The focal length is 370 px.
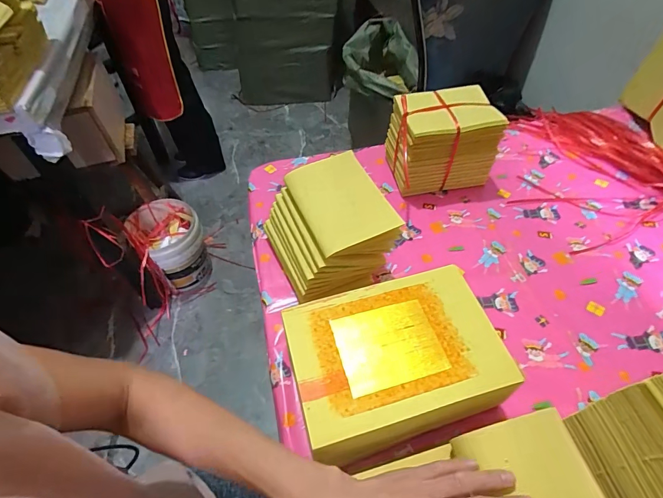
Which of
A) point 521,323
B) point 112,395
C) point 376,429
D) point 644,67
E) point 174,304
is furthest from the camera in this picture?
point 174,304

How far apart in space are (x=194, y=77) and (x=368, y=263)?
2553mm

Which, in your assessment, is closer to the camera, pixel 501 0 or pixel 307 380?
pixel 307 380

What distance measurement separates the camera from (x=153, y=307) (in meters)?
1.368

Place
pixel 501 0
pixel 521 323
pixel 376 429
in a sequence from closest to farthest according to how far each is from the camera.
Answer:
pixel 376 429
pixel 521 323
pixel 501 0

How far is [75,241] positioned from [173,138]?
0.777 metres

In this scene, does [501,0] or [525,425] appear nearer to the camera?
[525,425]

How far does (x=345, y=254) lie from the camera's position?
468 mm

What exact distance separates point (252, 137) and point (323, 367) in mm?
1855

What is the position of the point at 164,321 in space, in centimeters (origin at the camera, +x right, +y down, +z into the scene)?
(-62.6, 27.1, 138.7)

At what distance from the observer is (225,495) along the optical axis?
52.0 centimetres

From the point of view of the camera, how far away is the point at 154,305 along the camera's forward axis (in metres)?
1.367

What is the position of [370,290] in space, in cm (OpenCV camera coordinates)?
(4.8, 5.1, 45.3)

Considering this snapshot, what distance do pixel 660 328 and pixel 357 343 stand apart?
17.24 inches

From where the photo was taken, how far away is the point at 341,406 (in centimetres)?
36.9

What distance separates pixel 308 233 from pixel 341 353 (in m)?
0.162

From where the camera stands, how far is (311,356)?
1.315 ft

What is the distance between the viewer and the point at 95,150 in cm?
113.6

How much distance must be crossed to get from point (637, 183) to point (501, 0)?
776mm

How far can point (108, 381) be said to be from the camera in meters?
0.319

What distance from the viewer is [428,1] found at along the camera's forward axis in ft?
3.462

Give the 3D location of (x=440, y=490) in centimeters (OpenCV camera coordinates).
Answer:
(9.4, 20.7, 31.8)

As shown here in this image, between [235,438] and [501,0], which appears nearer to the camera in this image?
[235,438]
